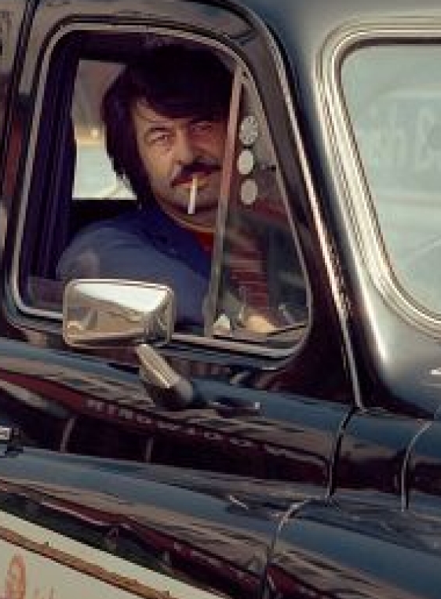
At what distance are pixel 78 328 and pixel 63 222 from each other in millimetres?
626

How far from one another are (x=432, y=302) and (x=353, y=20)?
0.45 metres

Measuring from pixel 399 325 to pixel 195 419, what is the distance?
0.35 meters

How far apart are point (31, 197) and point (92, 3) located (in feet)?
1.10

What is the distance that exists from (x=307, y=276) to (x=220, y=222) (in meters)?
0.30

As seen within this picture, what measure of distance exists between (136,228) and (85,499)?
2.03ft

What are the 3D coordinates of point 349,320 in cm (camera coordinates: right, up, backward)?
(17, -3, -317)

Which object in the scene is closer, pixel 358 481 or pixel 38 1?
pixel 358 481

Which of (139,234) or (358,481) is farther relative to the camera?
(139,234)

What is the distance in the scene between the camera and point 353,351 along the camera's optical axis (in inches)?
124

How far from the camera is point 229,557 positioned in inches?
122

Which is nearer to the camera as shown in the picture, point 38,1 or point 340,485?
point 340,485

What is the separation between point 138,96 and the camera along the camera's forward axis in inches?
156

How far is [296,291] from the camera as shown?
10.9 feet

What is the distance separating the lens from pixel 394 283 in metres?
3.20

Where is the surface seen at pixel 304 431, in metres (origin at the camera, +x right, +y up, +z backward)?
(0.11, -0.18, -3.15)

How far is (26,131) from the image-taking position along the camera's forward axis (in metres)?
3.86

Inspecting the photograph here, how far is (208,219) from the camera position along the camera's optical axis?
3.78 metres

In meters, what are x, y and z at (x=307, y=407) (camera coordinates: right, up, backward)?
(0.12, -0.14, -3.18)

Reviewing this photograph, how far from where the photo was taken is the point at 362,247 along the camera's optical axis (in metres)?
3.21

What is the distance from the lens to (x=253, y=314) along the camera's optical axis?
3432mm
